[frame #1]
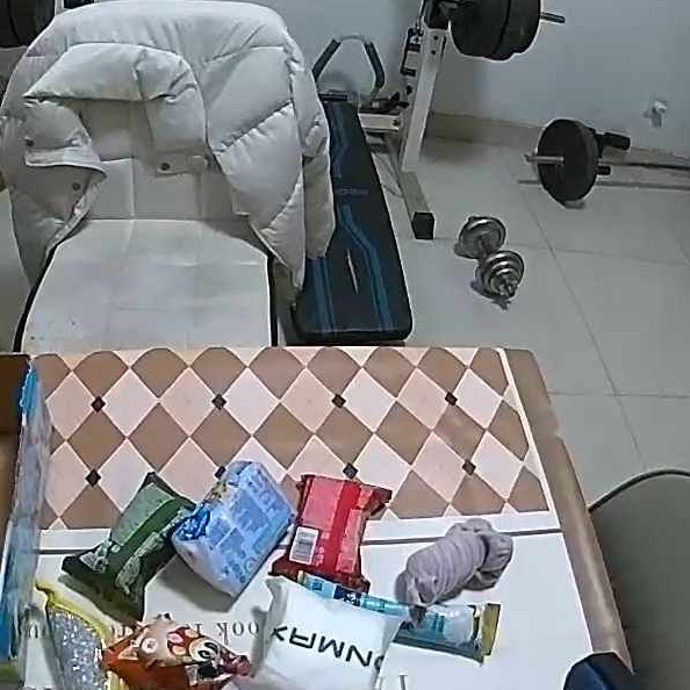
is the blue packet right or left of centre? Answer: Left
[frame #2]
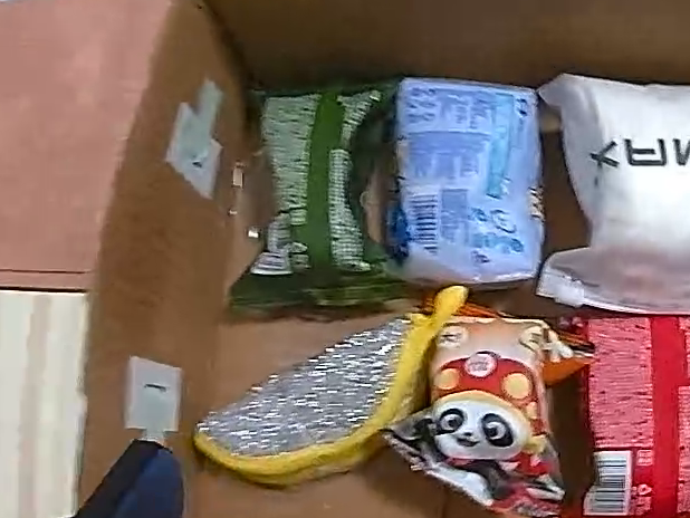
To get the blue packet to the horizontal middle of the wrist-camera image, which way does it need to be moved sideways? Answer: Left
